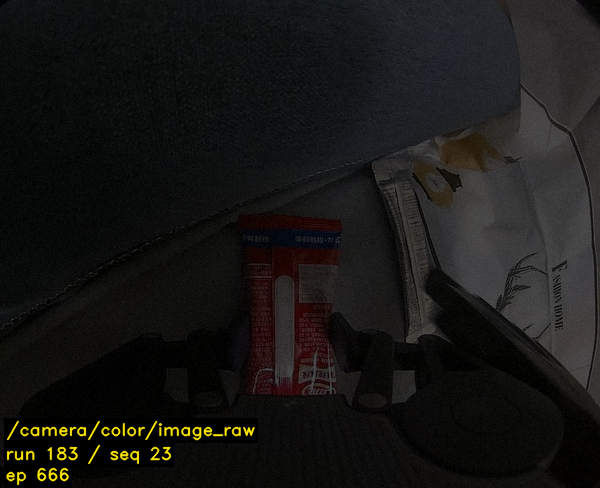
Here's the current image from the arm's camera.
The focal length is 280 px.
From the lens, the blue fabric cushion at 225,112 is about 51 mm away.
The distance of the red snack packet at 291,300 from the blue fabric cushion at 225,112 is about 108 mm.
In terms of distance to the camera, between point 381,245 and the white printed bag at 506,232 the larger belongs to the white printed bag at 506,232.
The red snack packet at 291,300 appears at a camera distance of 144 mm.
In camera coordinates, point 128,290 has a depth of 143 mm.
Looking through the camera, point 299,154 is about 88 mm away.
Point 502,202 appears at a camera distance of 292 mm.
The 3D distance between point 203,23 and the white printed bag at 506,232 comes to 407 mm.
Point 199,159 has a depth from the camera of 61 mm.
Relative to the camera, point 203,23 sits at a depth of 32 mm.
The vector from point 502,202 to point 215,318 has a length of 370 mm.
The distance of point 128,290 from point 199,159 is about 119 mm.
